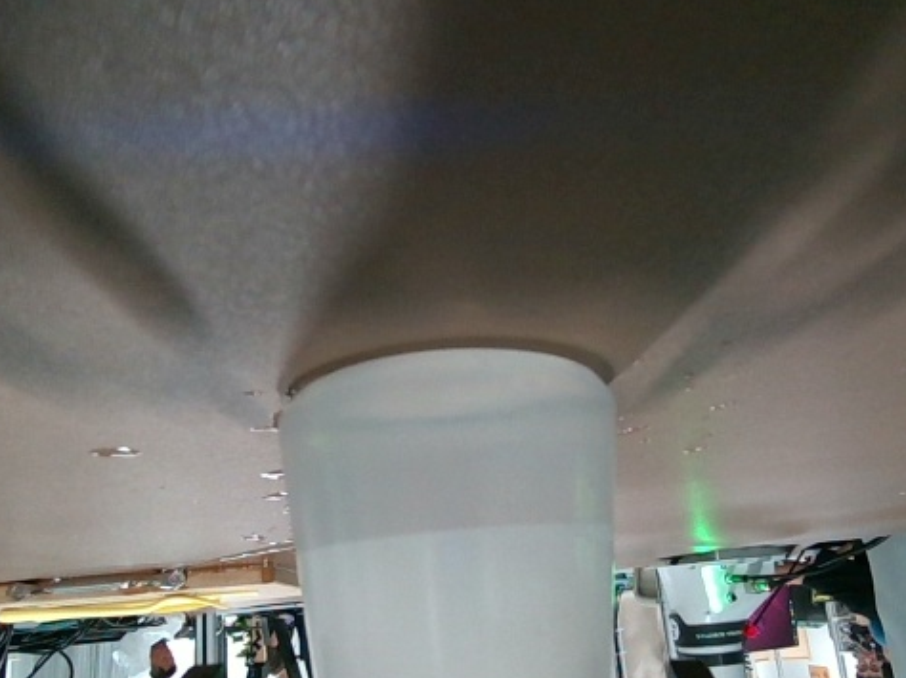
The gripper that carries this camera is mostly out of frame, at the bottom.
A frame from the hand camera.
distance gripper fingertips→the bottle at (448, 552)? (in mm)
Distance from the claw tips to the bottle at (448, 552) is estimated at 48 millimeters.

